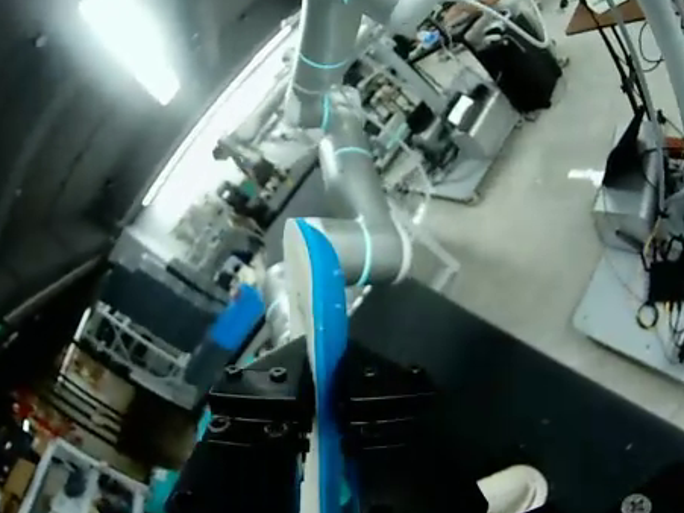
Q: What's the distance between pixel (467,8) and the insole near (317,355), in centimeters?
A: About 242 centimeters.
Q: Find how much deeper pixel (187,144) is than the insole near (317,355) in this image. (in centimeters)
A: 373 centimeters farther.
Q: How far does pixel (207,173) lie from the point of view of this shot, in centimeters?
A: About 411 centimeters from the camera.
Q: Please estimate how far pixel (207,173) lies from pixel (187,144). (in centimeters)
A: Around 51 centimeters.
